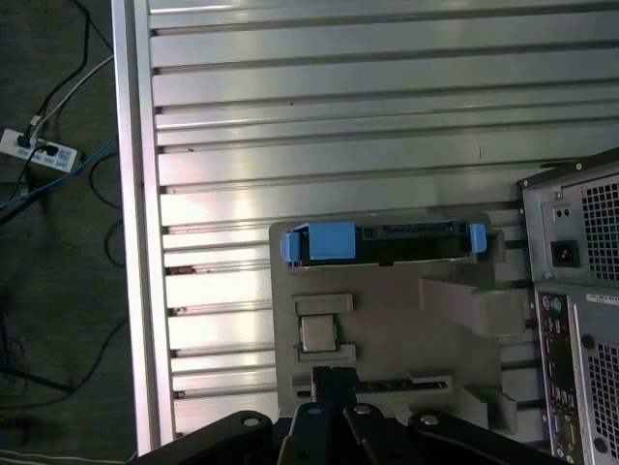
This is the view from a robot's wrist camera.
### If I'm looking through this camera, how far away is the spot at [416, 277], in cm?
Roughly 37.2cm.

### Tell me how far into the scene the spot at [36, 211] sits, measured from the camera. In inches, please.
Approximately 47.3in.

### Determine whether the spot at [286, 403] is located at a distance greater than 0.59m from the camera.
No.

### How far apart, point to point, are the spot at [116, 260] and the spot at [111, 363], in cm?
I'd say 32.3cm.

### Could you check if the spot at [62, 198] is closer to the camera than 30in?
No.

